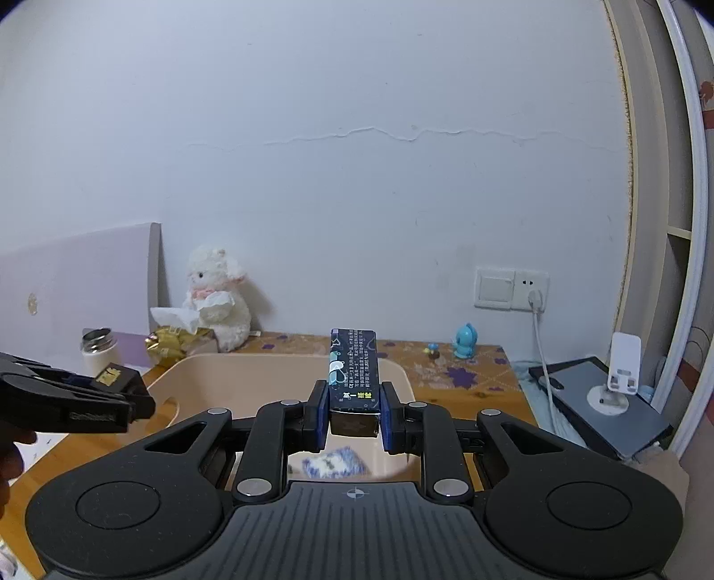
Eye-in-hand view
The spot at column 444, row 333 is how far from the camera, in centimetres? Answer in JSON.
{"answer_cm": 73.7}

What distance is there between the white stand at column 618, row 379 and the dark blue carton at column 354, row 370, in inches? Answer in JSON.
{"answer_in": 22.7}

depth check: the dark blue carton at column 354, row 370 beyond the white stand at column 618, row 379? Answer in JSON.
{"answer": false}

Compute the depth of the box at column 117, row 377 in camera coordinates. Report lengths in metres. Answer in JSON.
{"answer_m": 0.211}

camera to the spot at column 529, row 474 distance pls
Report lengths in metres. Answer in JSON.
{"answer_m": 0.057}

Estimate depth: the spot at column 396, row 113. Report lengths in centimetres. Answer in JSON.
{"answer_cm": 59.7}

